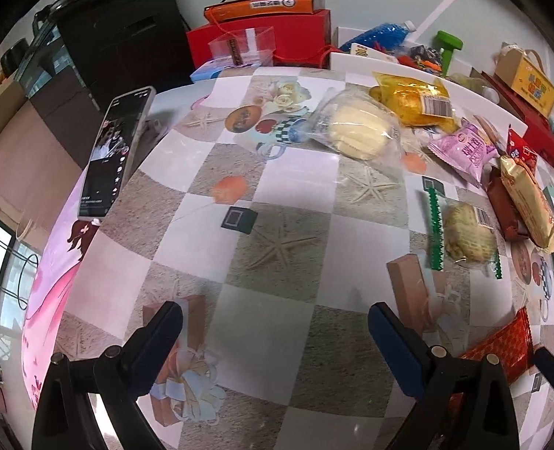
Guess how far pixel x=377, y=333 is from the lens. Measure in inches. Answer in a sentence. Relative to the camera, pixel x=377, y=333 sits at a depth of 3.7 inches.
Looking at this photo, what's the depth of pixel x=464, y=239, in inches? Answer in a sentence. From the lens, pixel x=464, y=239 is about 4.7 inches away.
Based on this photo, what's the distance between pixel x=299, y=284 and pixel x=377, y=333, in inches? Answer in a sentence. The distance of pixel x=299, y=284 from pixel x=377, y=333 is about 2.3 inches.
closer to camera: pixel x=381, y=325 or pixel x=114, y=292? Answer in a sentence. Between pixel x=114, y=292 and pixel x=381, y=325, the nearer to the camera turns out to be pixel x=381, y=325.
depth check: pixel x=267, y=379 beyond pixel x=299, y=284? Nope.
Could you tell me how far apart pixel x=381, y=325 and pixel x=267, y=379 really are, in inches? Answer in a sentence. Pixel x=381, y=325 and pixel x=267, y=379 sit about 2.9 inches from each other.
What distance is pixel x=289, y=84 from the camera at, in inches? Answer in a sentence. From the lens, pixel x=289, y=84 is about 9.7 inches away.
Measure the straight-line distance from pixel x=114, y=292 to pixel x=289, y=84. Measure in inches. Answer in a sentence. The distance from pixel x=114, y=292 to pixel x=289, y=84 is 11.3 inches.
